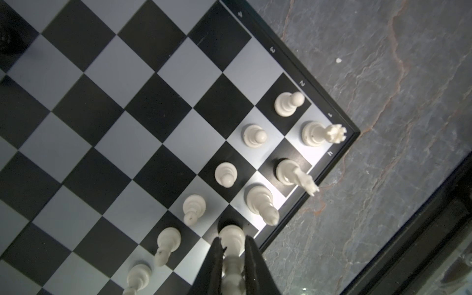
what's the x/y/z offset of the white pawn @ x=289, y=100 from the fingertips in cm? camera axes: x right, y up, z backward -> (3.6, 8.0, -1.1)
